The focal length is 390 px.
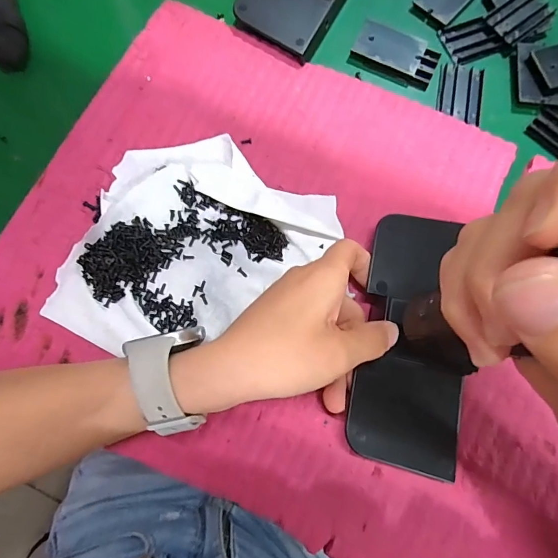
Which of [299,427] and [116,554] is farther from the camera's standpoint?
[116,554]

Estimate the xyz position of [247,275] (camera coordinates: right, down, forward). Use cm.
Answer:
(-2.3, -0.2, 27.7)

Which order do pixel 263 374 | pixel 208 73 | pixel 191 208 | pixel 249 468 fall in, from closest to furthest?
1. pixel 263 374
2. pixel 249 468
3. pixel 191 208
4. pixel 208 73

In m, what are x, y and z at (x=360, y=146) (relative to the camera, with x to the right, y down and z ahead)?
(0.063, -0.102, 0.308)

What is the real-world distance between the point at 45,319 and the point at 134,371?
11.1 cm

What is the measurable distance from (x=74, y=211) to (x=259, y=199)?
0.444ft

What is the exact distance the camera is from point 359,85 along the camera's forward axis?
1.059 ft

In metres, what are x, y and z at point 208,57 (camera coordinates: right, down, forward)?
(-0.057, -0.178, 0.316)

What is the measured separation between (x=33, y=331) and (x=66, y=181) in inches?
4.36

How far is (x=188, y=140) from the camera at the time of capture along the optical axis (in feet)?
0.993

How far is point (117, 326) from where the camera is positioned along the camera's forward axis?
26.2 cm

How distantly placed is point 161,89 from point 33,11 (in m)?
0.244

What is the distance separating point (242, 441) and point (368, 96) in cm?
27.6

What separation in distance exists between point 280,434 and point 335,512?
58mm

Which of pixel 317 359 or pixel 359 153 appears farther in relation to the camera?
pixel 359 153

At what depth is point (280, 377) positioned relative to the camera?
0.643 feet

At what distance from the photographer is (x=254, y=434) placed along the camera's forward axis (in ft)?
0.834

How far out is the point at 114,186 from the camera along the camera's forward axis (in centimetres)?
28.2

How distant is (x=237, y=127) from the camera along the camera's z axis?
305 millimetres

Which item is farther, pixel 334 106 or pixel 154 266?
pixel 334 106

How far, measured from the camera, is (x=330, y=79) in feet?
1.059

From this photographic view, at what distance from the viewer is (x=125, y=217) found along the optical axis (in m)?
0.278

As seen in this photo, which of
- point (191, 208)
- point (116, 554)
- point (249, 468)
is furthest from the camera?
point (116, 554)
